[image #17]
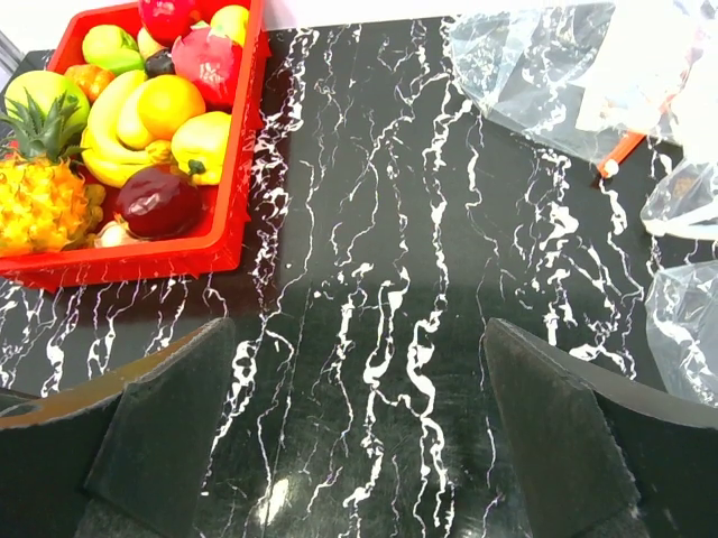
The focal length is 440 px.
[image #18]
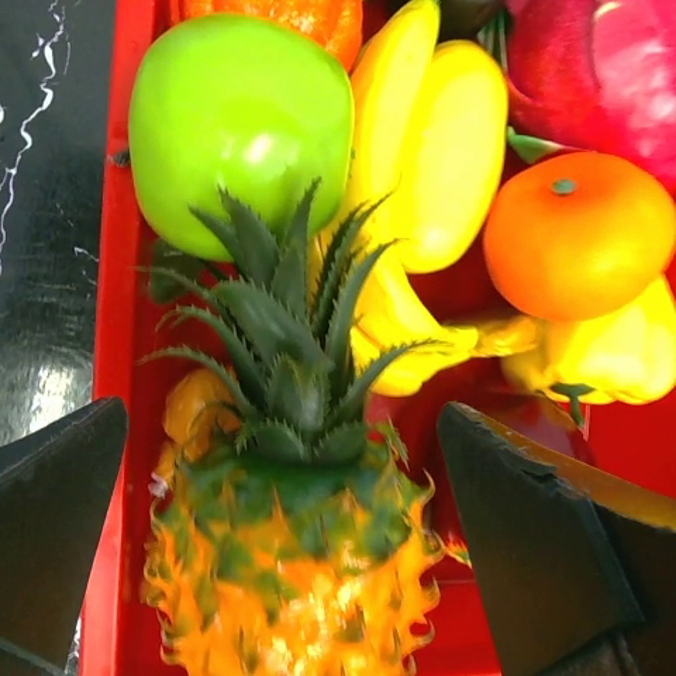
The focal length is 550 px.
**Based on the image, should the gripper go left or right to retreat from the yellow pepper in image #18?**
left

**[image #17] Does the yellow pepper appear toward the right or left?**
left

